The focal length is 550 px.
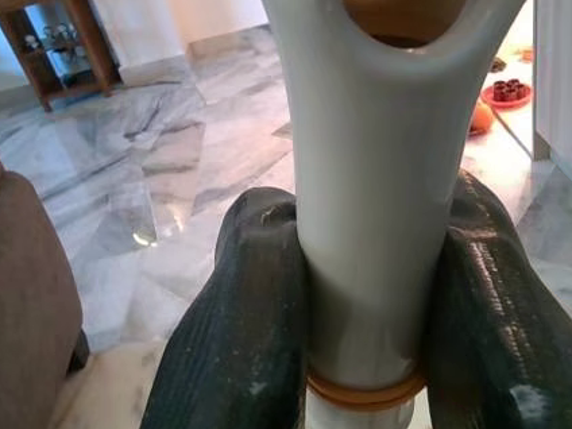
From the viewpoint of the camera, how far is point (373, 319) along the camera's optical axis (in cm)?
7.9

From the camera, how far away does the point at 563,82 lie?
114.8cm

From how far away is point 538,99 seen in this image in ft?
4.256

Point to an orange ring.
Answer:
(366,387)

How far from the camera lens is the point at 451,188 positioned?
2.69 inches

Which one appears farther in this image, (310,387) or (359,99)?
(310,387)

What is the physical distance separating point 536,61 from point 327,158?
4.517 feet

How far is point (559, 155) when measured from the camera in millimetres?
1277

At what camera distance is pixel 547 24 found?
1158mm

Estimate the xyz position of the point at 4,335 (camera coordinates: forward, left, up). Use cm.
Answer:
(88.8, 43.4, -18.5)

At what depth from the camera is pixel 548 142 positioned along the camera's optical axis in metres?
1.290

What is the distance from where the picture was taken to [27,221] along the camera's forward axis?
0.995 meters

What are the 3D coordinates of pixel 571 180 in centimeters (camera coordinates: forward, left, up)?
(128.3, -68.6, 8.3)

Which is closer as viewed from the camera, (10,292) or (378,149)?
(378,149)

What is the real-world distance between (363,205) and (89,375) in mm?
1267

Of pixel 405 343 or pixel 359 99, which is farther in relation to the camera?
pixel 405 343
